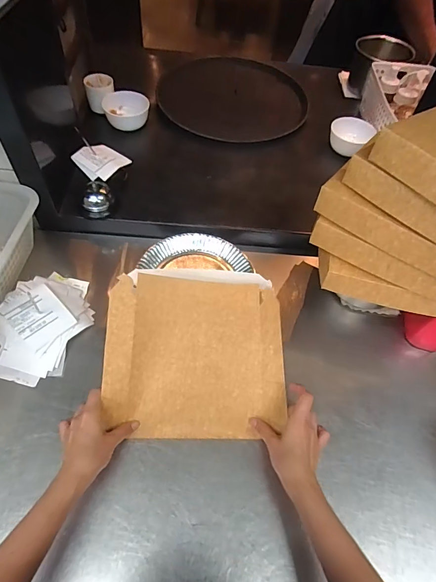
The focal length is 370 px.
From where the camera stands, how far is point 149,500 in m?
0.494

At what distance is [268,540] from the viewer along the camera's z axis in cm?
47.8

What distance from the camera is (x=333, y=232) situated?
52.9 cm

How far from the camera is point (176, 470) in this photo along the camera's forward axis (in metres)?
0.516

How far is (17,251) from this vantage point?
1.985 ft

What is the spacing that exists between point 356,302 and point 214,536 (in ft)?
1.493

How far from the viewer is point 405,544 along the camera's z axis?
1.595 ft

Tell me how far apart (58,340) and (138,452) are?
0.214 meters

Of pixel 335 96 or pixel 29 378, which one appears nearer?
pixel 29 378

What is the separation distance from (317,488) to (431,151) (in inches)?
16.52

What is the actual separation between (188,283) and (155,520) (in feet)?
1.097

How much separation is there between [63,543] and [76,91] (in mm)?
894

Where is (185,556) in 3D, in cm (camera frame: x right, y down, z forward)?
(-4.1, 33.3, 46.3)

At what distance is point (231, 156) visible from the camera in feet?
2.778

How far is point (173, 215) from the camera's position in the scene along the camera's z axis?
74.7 cm

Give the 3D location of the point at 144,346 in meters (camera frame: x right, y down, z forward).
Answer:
(-0.111, 0.084, 0.558)

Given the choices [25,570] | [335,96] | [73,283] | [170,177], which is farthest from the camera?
[335,96]

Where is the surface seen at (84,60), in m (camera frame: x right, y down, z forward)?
(-0.324, -0.559, 0.893)

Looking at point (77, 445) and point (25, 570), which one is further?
point (77, 445)

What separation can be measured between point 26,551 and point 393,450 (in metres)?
0.487

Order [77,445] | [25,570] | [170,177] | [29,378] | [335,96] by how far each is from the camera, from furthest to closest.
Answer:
[335,96] > [170,177] > [29,378] > [77,445] > [25,570]

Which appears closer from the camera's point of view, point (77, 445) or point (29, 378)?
point (77, 445)

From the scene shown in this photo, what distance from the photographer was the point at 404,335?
2.189 ft
